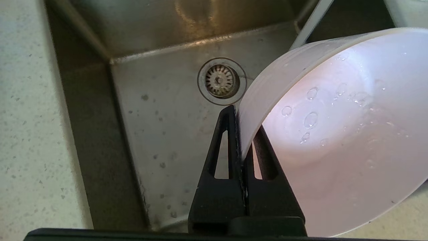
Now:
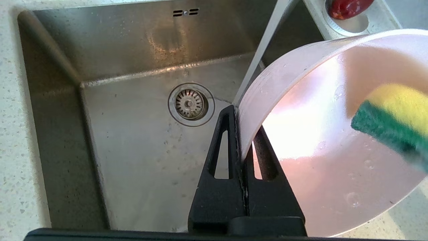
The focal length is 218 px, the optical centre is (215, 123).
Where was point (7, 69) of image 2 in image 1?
[37, 54]
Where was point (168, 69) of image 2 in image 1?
[197, 42]
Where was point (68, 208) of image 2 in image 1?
[104, 190]
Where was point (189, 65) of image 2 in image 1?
[220, 38]
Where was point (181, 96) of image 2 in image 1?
[211, 72]
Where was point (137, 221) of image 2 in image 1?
[168, 197]
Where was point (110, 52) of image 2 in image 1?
[137, 26]
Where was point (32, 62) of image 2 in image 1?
[61, 43]
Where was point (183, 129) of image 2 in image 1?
[213, 108]
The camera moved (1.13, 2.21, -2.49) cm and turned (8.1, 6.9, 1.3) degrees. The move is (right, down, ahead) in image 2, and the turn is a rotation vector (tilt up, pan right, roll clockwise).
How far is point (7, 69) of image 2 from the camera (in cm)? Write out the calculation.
Match in image 1: (37, 54)
Lens distortion: too large to triangulate
Estimated depth: about 25.7 cm
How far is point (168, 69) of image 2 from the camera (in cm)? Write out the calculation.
Match in image 1: (197, 42)
Lens distortion: small
Without the rotation = (197, 42) rotated by (-8.1, -6.9, -1.3) degrees = (170, 75)
Parallax in y = 75 - 69 = 6 px, too small to triangulate
Estimated depth: about 54.9 cm
